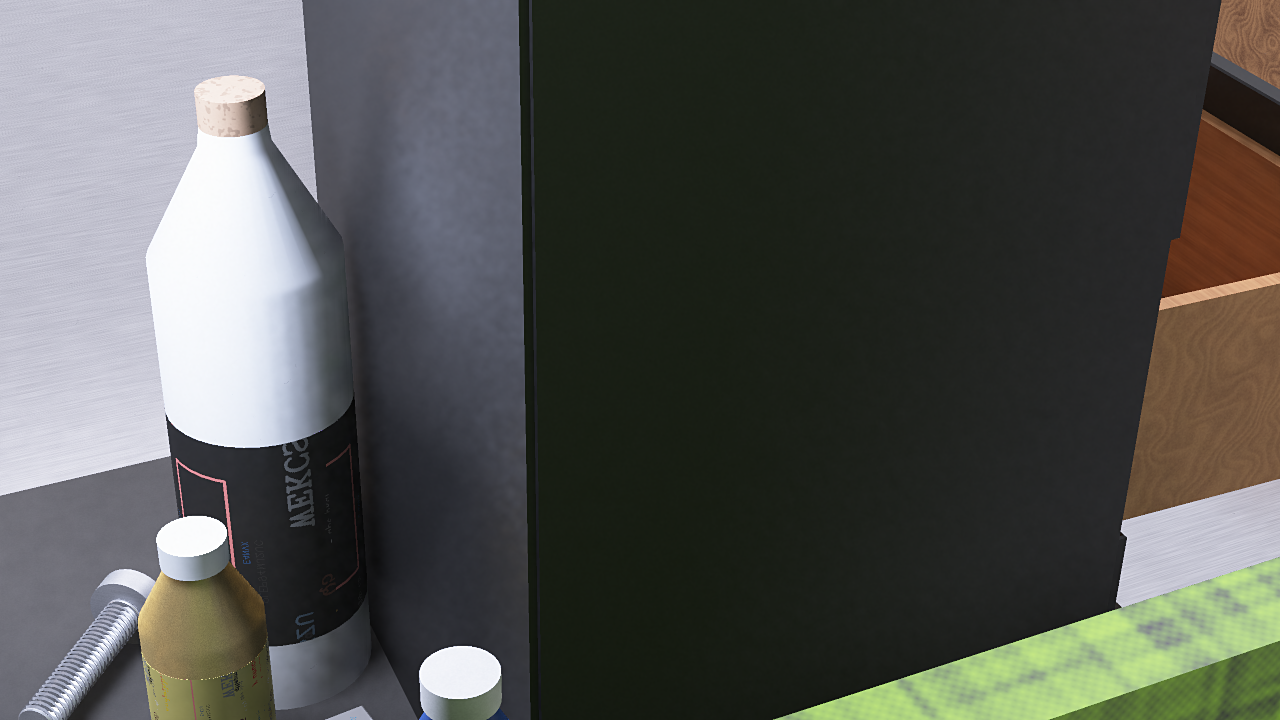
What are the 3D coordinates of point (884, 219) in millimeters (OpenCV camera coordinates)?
(89, -51, 724)

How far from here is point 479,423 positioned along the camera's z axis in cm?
76.3

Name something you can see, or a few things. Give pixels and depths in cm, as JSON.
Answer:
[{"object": "bolt", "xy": [93, 646], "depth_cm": 97.3}]

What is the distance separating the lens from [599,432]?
719 millimetres

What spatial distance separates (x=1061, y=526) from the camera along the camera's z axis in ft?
2.77

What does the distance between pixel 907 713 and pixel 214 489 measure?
618 millimetres

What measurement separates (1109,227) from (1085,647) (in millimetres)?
438

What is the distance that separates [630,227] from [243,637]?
30.3cm

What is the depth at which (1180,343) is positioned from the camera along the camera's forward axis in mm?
835

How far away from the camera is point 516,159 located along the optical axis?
2.159 ft

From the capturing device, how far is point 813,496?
0.78 metres

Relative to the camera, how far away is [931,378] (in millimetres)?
773

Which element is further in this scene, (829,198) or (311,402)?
(311,402)

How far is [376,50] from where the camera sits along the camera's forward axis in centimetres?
79.7

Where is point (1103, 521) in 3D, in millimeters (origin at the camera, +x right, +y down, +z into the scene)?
(200, 70, 855)

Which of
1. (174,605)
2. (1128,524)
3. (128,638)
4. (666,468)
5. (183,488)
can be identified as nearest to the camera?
(666,468)

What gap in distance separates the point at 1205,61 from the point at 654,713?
0.34m

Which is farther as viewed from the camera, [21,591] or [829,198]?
[21,591]
